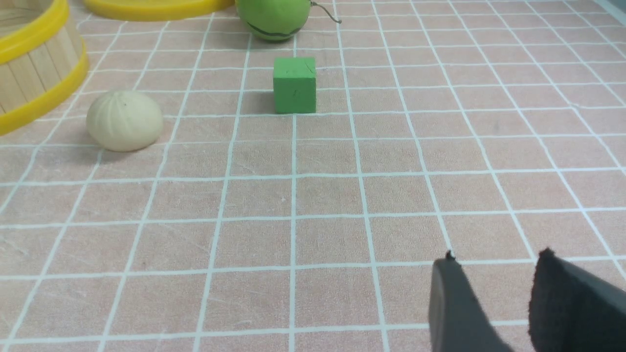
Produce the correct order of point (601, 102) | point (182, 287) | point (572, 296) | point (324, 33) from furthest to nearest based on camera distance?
1. point (324, 33)
2. point (601, 102)
3. point (182, 287)
4. point (572, 296)

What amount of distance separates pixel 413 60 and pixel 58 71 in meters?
0.327

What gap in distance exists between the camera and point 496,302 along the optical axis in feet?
0.818

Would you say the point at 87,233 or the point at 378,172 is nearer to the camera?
the point at 87,233

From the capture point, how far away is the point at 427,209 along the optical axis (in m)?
0.301

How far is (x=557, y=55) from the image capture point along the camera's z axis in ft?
1.509

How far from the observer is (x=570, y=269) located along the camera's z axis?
0.100 metres

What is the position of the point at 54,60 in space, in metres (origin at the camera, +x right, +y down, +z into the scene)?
(-0.225, -0.104, 0.374)

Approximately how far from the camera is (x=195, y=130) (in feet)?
1.188

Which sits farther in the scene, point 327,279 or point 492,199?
point 492,199

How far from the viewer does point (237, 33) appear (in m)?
0.491

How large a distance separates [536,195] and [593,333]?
9.86 inches

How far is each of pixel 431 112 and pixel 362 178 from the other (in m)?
0.107

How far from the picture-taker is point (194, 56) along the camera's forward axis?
45.1 centimetres

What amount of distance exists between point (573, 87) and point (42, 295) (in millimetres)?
450

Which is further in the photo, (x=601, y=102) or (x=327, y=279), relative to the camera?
(x=601, y=102)

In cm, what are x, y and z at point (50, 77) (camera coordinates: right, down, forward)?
(-22.9, -9.0, 37.4)

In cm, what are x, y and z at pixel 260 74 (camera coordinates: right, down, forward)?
(-6.0, -10.6, 42.8)

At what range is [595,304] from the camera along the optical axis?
8.7cm

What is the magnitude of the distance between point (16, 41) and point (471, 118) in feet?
1.199

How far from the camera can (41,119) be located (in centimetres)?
37.2

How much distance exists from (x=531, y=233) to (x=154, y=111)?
11.05 inches

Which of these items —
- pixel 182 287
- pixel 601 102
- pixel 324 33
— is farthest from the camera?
pixel 324 33
